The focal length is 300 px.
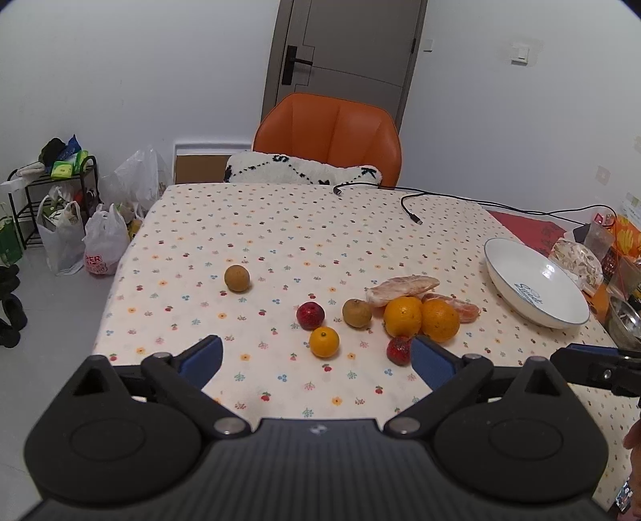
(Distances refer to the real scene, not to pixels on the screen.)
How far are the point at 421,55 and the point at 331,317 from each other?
73.46 inches

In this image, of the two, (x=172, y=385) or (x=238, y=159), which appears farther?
(x=238, y=159)

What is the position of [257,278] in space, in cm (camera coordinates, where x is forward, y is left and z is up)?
(31.2, 6.5, -1.0)

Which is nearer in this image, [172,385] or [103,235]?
[172,385]

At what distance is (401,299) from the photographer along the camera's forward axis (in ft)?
0.873

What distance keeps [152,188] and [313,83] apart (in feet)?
3.422

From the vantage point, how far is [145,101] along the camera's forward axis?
1.241 meters

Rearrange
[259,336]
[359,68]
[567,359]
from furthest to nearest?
[359,68]
[259,336]
[567,359]

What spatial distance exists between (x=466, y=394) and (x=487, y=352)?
24.9 cm

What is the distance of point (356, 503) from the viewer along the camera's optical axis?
0.038 metres

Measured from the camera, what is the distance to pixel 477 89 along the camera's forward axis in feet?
3.571

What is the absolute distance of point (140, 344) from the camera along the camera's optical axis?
0.696 ft

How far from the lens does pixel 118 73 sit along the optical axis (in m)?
1.078

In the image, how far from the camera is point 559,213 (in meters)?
0.808

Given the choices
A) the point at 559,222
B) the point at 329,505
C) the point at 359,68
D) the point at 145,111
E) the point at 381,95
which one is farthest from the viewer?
the point at 381,95

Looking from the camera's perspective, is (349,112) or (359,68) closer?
(349,112)

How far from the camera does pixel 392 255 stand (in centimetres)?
39.7

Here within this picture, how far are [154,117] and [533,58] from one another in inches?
73.77

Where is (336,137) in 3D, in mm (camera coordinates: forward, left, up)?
(936, -61, 439)

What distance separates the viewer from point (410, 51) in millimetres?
1438

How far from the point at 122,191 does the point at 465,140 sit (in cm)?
173.5

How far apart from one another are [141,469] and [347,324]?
24.7 centimetres

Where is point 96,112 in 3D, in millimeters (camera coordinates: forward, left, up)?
(1157, 1248, 875)
